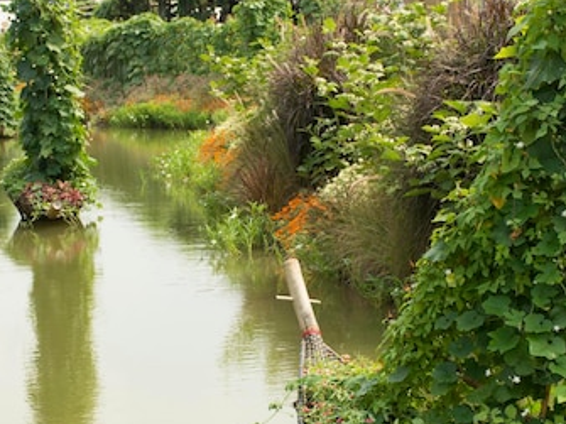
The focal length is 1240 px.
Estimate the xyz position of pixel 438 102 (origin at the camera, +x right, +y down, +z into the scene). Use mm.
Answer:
(1129, -797, 9041)

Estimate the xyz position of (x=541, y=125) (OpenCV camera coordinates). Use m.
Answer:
(1.04, -0.35, 5.02)

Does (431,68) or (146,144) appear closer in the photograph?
(431,68)

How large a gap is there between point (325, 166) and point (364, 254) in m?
2.23

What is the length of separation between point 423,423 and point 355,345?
3.69 m

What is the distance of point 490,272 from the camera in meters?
5.23

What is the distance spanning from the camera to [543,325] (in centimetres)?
504

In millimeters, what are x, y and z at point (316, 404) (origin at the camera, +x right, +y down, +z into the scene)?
(153, 870, 5588)

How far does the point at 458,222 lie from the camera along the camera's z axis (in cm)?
524

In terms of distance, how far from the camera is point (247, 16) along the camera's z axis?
26725 millimetres

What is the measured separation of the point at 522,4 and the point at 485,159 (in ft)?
2.40

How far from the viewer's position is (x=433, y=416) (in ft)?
17.5

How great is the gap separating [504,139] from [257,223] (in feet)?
25.8

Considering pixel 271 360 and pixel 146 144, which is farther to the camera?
pixel 146 144

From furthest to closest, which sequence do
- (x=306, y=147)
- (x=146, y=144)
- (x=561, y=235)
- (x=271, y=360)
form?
(x=146, y=144), (x=306, y=147), (x=271, y=360), (x=561, y=235)

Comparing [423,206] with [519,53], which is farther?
[423,206]

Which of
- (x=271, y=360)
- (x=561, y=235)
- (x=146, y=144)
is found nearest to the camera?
(x=561, y=235)

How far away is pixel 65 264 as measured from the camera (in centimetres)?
1247

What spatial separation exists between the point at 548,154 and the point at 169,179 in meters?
14.1

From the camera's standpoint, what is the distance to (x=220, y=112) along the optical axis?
24143 mm

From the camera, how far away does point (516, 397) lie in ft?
17.0

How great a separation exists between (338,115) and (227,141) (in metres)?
3.84

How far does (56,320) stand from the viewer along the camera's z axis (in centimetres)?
1011
